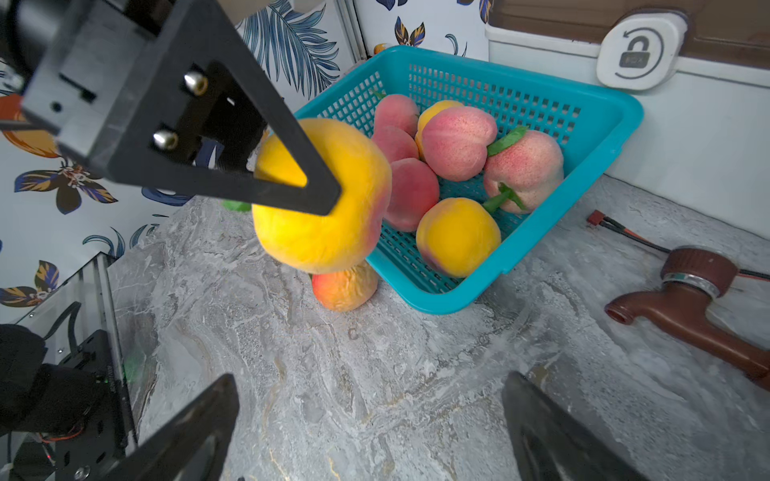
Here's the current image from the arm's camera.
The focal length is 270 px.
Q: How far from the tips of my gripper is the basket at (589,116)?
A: approx 30.6 centimetres
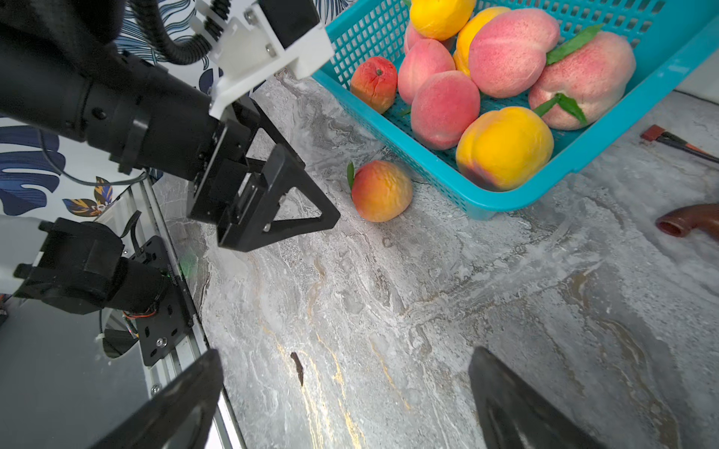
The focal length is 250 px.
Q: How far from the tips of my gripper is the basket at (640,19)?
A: approx 37.7 centimetres
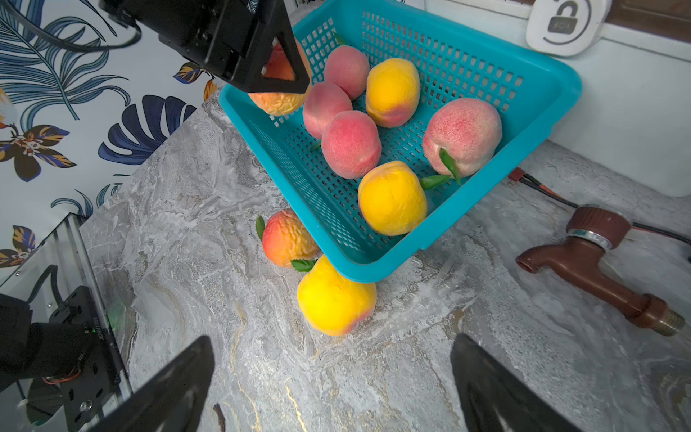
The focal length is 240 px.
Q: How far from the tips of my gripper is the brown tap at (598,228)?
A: approx 26.7 centimetres
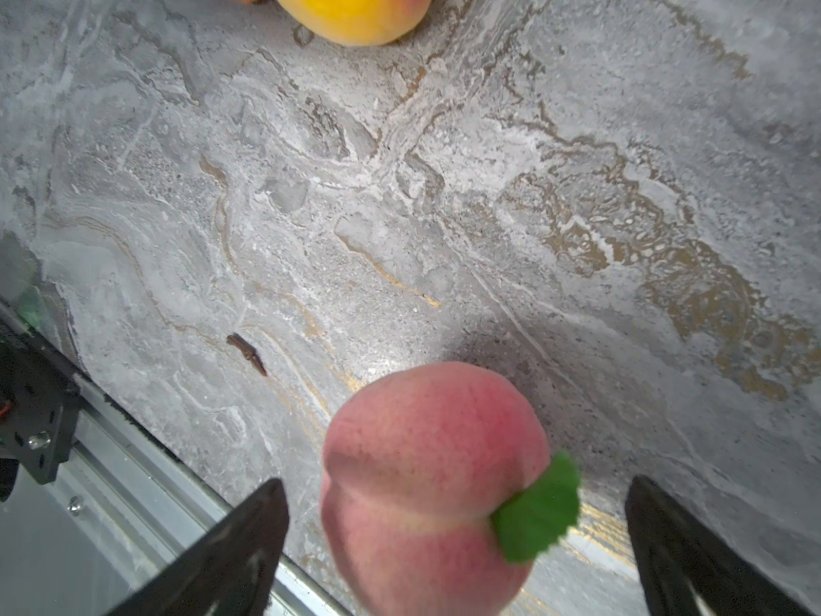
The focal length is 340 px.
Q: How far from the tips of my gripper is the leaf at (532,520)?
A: approx 2.8 centimetres
